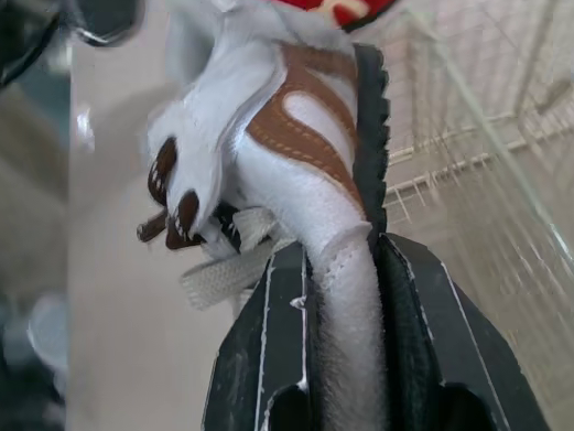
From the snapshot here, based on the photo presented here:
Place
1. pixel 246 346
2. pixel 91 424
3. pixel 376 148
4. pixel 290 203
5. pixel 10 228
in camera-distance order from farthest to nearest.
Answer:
pixel 10 228, pixel 91 424, pixel 376 148, pixel 290 203, pixel 246 346

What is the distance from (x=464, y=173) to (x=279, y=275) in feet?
0.795

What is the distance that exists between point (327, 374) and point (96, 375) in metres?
0.271

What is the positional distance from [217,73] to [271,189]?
0.132ft

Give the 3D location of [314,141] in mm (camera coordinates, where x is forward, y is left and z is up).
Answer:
(95, -6, 16)

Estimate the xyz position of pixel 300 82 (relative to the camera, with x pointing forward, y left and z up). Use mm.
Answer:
(111, -3, 35)

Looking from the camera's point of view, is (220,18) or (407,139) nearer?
(220,18)

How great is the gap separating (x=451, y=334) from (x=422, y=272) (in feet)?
0.045

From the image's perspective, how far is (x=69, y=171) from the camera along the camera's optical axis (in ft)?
1.261

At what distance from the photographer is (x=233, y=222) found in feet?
0.358

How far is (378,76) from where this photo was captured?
0.136 m

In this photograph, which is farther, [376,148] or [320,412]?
[376,148]

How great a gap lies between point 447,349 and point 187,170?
0.073m

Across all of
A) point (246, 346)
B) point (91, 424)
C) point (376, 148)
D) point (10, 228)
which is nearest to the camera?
point (246, 346)

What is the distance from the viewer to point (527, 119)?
0.288 metres

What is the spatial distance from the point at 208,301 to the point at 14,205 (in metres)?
0.942

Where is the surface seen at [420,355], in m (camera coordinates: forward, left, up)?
(0.061, -0.019, -0.020)

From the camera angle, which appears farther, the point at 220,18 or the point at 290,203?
the point at 220,18

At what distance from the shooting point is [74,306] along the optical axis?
0.320 meters

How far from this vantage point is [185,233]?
10.9 centimetres

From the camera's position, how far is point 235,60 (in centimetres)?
11.3

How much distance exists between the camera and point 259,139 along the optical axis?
95mm

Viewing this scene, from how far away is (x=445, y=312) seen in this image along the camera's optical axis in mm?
64
